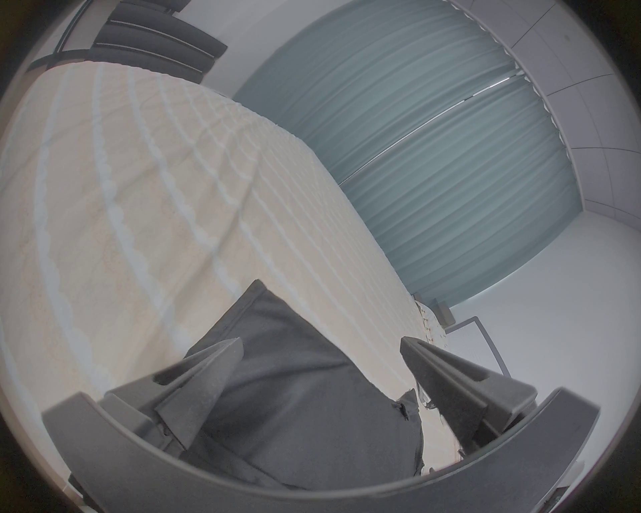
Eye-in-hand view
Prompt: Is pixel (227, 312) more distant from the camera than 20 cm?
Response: no

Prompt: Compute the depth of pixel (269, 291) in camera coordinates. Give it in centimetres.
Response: ~21.0 cm

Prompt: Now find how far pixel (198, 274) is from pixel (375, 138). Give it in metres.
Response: ~1.627 m

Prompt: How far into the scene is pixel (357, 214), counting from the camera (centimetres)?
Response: ~115.7 cm

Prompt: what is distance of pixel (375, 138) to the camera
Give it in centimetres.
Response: ~126.4 cm

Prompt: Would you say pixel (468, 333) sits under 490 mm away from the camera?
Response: no

